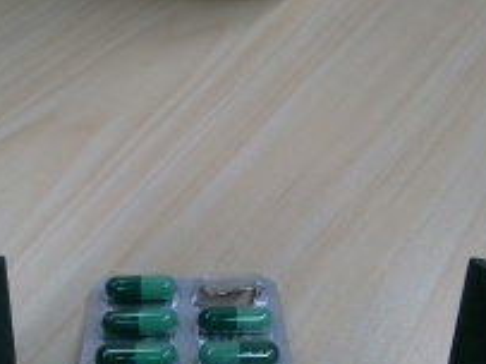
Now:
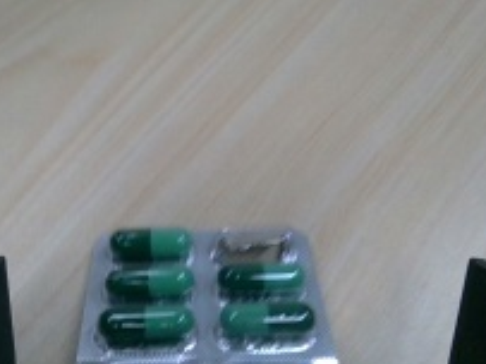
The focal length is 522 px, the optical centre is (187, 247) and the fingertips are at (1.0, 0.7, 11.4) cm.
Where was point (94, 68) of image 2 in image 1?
[94, 133]
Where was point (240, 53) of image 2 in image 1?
[222, 123]
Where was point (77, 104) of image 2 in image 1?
[79, 165]
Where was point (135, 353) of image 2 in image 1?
out of view
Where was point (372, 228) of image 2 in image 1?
[332, 277]
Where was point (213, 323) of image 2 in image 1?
[193, 358]
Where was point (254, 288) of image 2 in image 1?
[229, 328]
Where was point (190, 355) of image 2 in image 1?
out of view
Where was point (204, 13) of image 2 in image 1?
[191, 87]
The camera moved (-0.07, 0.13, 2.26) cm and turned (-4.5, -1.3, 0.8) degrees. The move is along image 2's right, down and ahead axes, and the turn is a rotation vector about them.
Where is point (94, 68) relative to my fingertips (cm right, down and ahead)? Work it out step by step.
Match in image 1: (94, 133)
Lens distortion: small
With the camera's turn undone = (94, 133) rotated by (4.5, 1.3, -0.8) degrees = (103, 91)
Parallax in y = 91 - 68 = 23 px
Pixels from centre = 91 - 247 = -156 px
Depth = (focal length * move down - pixels from centre * move ahead) / parallax = (522 * 0.13 - (-156) * 2.26) / 23 = (67.86 - (-352.56)) / 23 = 420.42 / 23 = 18.3 cm
Right of the camera = (x - centre x) * depth / focal length = (94 - 187) * 18.3 / 522 = -3.3 cm
Down from the camera = (y - centre y) * depth / focal length = (68 - 247) * 18.3 / 522 = -6.3 cm
From the fingertips = (right, down, depth) - fingertips = (-3.3, -6.3, 18.3) - (1.0, 0.7, 11.4) = (-4.3, -7.0, 6.9) cm
Between the fingers? no
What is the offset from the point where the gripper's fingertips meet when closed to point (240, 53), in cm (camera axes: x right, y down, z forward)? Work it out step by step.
Match in image 1: (222, 123)
Lens distortion: small
With the camera's turn undone = (222, 123) rotated by (4.5, 1.3, -0.8) degrees = (233, 78)
Parallax in y = 78 - 53 = 25 px
Pixels from centre = 78 - 247 = -169 px
Depth = (focal length * move down - pixels from centre * move ahead) / parallax = (522 * 0.13 - (-169) * 2.26) / 25 = (67.86 - (-381.94)) / 25 = 449.8 / 25 = 18.0 cm
Right of the camera = (x - centre x) * depth / focal length = (240 - 187) * 18.0 / 522 = 1.8 cm
Down from the camera = (y - centre y) * depth / focal length = (53 - 247) * 18.0 / 522 = -6.7 cm
From the fingertips = (right, down, depth) - fingertips = (1.8, -6.7, 18.0) - (1.0, 0.7, 11.4) = (0.8, -7.4, 6.6) cm
Between the fingers? no
